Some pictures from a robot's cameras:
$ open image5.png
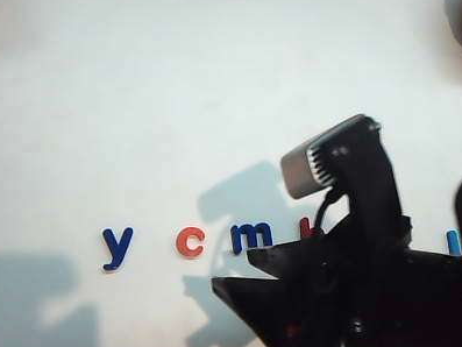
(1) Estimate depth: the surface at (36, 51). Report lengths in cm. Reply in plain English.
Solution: The camera's distance to the surface at (36, 51) comes out to 46.6 cm.
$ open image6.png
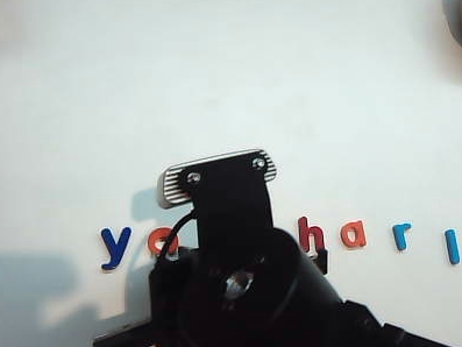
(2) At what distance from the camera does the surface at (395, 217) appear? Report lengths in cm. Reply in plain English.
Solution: In camera coordinates, the surface at (395, 217) has a depth of 47.6 cm.
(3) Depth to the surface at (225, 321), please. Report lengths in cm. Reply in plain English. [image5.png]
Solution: Judging by eye, the surface at (225, 321) is 42.0 cm from the camera.
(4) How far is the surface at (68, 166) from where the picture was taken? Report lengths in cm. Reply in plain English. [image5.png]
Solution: The camera is separated from the surface at (68, 166) by 43.9 cm.
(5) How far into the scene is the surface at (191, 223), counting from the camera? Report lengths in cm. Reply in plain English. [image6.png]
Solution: The range from the camera to the surface at (191, 223) is 44.2 cm.
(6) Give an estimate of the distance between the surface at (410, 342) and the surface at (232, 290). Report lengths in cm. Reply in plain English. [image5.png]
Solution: The vector from the surface at (410, 342) to the surface at (232, 290) has a length of 10.7 cm.
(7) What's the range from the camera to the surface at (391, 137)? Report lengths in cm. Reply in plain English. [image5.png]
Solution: The surface at (391, 137) sits 50.3 cm from the camera.
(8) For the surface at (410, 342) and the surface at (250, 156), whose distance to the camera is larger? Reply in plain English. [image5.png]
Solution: Of the surface at (410, 342) and the surface at (250, 156), the one sitting further away is the surface at (250, 156).
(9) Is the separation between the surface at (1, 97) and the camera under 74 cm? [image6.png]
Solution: Yes
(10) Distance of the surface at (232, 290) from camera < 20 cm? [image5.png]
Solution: No
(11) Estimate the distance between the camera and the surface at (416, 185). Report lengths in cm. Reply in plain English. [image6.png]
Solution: Measured from the camera, the surface at (416, 185) is 49.1 cm away.
